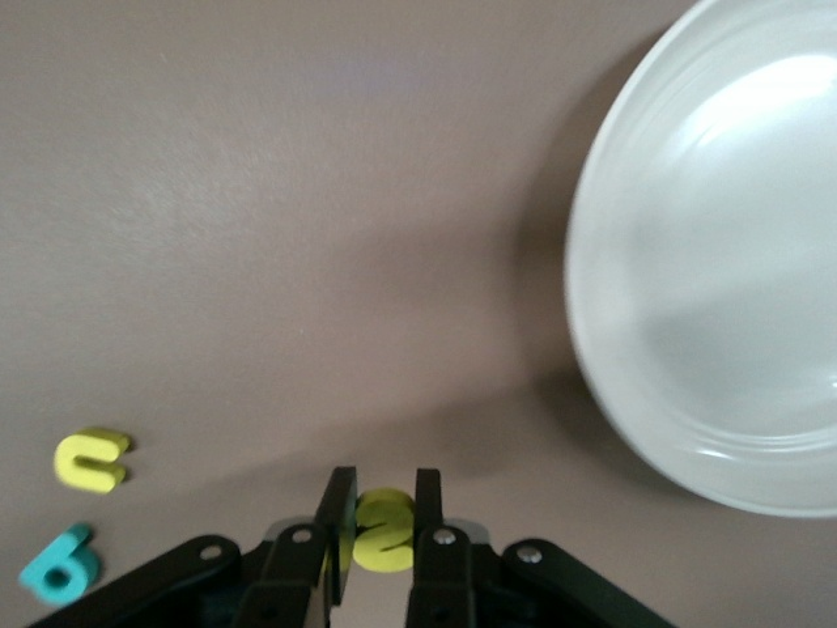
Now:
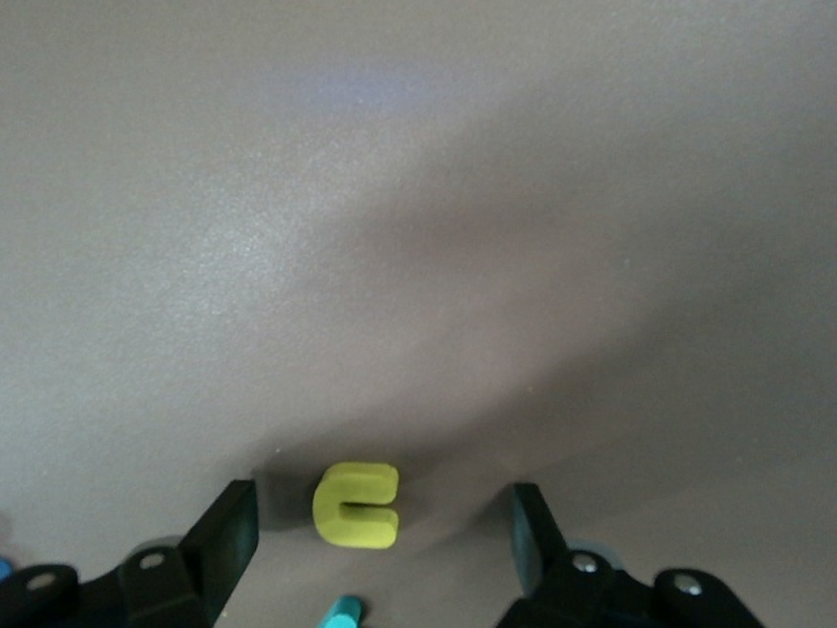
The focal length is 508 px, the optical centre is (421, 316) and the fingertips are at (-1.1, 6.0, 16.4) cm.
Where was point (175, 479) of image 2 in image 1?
out of view
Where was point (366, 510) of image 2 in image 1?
[96, 463]
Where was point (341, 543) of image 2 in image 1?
[72, 485]
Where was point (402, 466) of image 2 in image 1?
[134, 437]
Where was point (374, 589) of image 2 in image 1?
[101, 520]
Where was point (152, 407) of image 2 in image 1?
out of view
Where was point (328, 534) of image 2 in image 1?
[63, 477]
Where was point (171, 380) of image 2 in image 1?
out of view
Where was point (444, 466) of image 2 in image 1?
[165, 442]
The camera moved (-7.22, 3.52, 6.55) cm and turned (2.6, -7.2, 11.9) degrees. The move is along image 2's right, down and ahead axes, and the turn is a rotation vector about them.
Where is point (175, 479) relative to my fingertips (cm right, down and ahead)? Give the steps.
Match in image 1: out of view, so can't triangulate
Depth ≈ 15.5 cm
Right of the camera = (x - centre x) × depth / focal length = (175 - 421) × 15.5 / 508 = -7.5 cm
Down from the camera = (y - centre y) × depth / focal length = (479 - 316) × 15.5 / 508 = 5.0 cm
From the fingertips = (right, down, depth) - fingertips = (-7.5, 5.0, 15.5) - (-1.1, 6.0, 16.4) = (-6.4, -1.0, -0.9) cm
Between the fingers? no
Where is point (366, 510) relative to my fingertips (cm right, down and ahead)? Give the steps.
Match in image 1: (96, 463)
Lens distortion: small
Corrected for the turn = (96, 463) rotated by (-2.6, 7.2, -11.9) degrees = (212, 533)
Shift in x = 212 - 366 = -154 px
Pixels from centre = 212 - 421 = -209 px
Depth = (focal length × move right - pixels from centre × move ahead) / shift = (508 × (-7.22) - (-209) × 6.55) / (-154) = (-3667.76 - (-1368.95)) / (-154) = -2298.81 / (-154) = 14.9 cm
Right of the camera = (x - centre x) × depth / focal length = (366 - 421) × 14.9 / 508 = -1.6 cm
Down from the camera = (y - centre y) × depth / focal length = (510 - 316) × 14.9 / 508 = 5.7 cm
From the fingertips = (right, down, depth) - fingertips = (-1.6, 5.7, 14.9) - (-1.1, 6.0, 16.4) = (-0.5, -0.3, -1.5) cm
Between the fingers? yes
